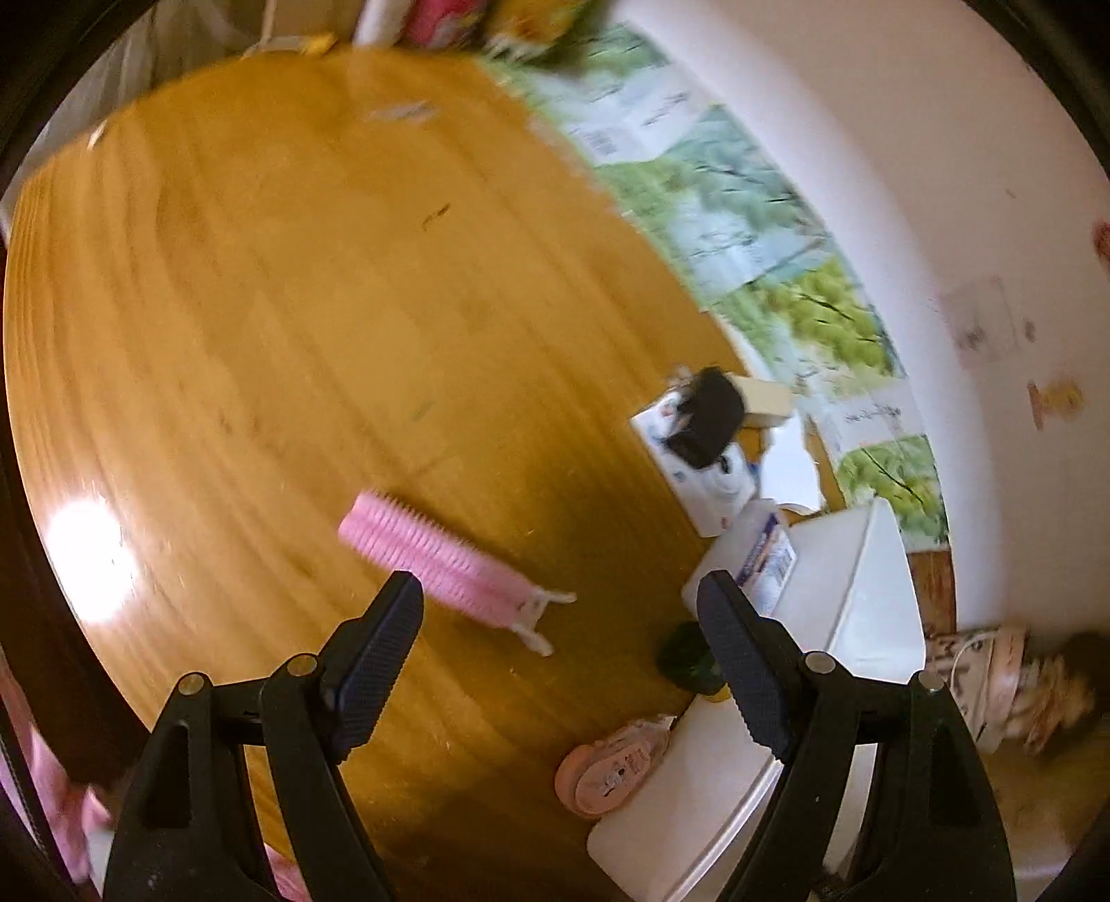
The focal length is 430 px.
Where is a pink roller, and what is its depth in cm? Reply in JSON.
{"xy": [379, 527], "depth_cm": 15.6}
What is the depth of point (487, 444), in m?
0.205
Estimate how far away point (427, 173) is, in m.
0.218
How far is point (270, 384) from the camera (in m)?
0.160
